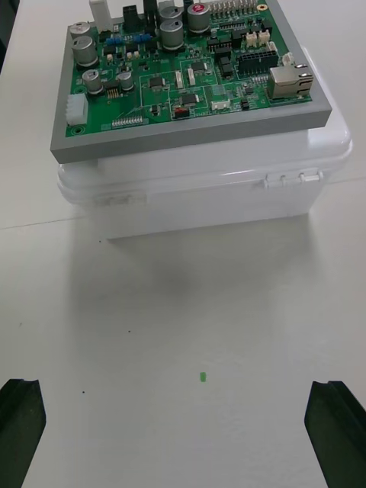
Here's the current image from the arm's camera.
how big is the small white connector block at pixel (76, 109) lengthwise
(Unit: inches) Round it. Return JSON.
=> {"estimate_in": 1}
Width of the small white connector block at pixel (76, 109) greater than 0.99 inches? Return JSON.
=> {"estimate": false}
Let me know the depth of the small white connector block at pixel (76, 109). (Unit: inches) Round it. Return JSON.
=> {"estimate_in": 8}
